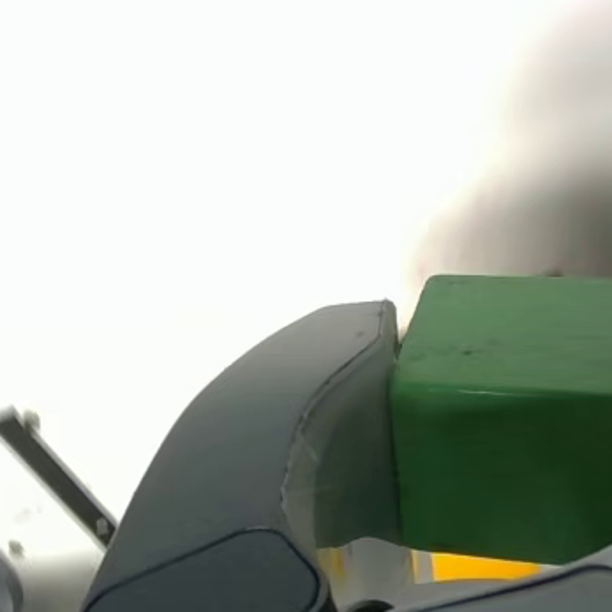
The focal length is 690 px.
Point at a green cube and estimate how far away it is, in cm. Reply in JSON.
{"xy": [519, 371], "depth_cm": 10.5}
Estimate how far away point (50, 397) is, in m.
0.337
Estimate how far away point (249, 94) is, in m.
0.253
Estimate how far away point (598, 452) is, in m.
0.104
